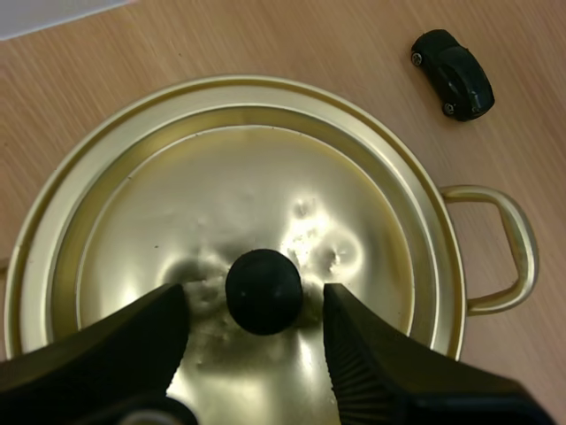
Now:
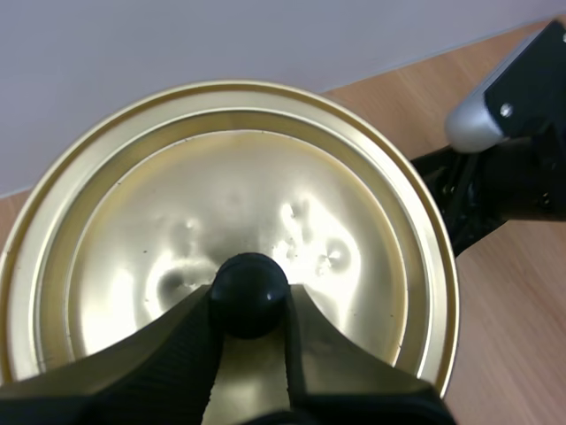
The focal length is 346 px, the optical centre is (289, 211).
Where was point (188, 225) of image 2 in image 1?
moved
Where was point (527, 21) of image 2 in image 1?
out of view
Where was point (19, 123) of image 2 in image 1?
out of view
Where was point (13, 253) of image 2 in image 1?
moved
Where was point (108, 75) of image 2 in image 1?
out of view
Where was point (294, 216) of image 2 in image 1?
moved
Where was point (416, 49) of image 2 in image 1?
out of view
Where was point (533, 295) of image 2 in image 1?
out of view
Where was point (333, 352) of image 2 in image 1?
on the gripper
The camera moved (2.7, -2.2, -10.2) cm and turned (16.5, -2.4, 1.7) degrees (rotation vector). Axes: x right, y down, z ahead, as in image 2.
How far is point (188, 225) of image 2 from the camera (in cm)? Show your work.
Match in image 1: it moved, so can't triangulate
Estimated depth ≈ 13.6 cm
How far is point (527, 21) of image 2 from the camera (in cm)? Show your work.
Match in image 1: out of view, so can't triangulate
Estimated depth ≈ 44.6 cm
